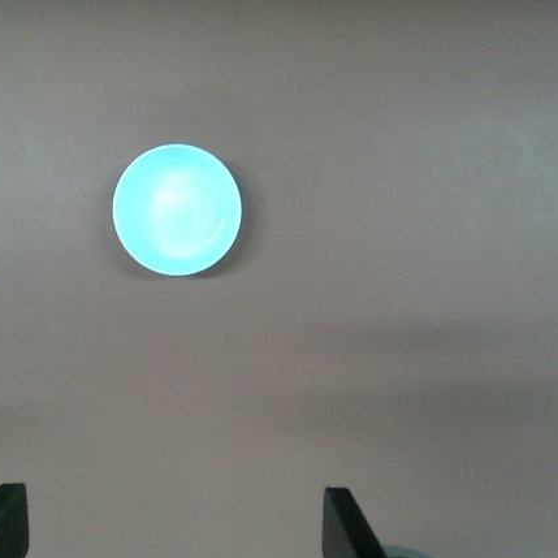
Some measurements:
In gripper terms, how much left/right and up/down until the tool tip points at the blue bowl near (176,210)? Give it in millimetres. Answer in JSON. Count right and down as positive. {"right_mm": -24, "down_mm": -123}
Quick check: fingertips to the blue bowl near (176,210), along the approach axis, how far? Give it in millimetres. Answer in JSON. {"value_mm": 357}
